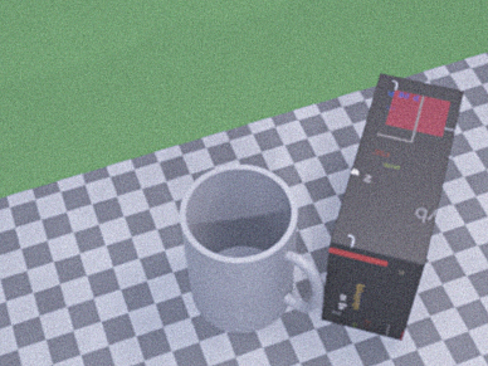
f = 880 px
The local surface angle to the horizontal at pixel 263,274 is 90°.
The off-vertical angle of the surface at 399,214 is 90°.
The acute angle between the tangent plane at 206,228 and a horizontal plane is 90°.
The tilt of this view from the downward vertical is 35°.
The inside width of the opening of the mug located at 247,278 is 9 cm.
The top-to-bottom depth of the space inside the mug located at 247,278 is 13 cm.
